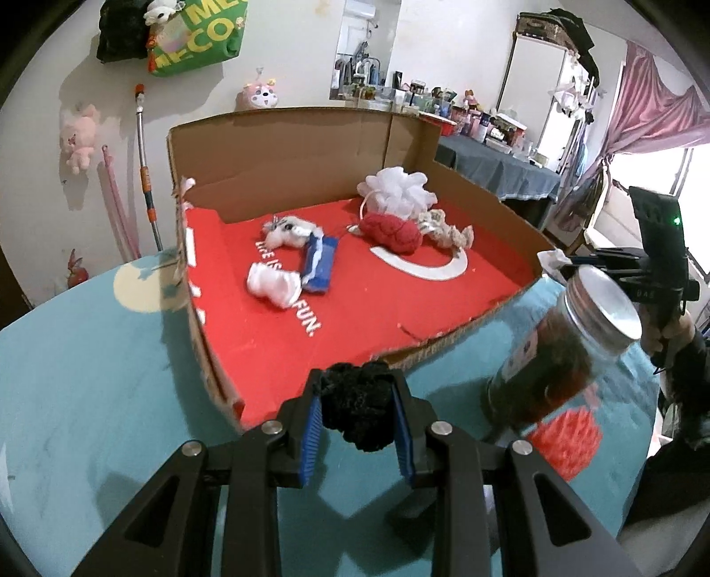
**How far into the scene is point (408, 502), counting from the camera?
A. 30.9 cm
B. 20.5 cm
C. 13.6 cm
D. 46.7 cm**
C

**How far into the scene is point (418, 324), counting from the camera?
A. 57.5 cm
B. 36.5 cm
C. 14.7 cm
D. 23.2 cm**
D

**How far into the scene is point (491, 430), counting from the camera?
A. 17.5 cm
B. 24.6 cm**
A

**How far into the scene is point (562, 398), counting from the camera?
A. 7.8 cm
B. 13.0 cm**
B

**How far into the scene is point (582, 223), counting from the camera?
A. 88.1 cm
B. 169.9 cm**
B

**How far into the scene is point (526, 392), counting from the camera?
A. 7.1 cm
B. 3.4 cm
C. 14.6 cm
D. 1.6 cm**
C

